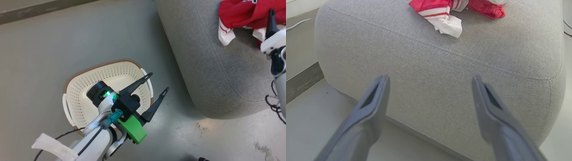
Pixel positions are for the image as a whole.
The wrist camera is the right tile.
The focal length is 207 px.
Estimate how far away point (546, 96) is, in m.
0.32
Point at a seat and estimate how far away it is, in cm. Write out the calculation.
Position in the image: (406, 43)
Edges: (315, 27), (565, 82)
Size in the image = sqrt((565 - 315)^2 + (82 - 27)^2) = 256 px
Physical size ≈ 49.8 cm
Depth = focal length * physical size / size in the image = 207 * 49.8 / 256 = 40.3 cm
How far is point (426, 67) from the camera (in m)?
0.36
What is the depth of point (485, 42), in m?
0.35
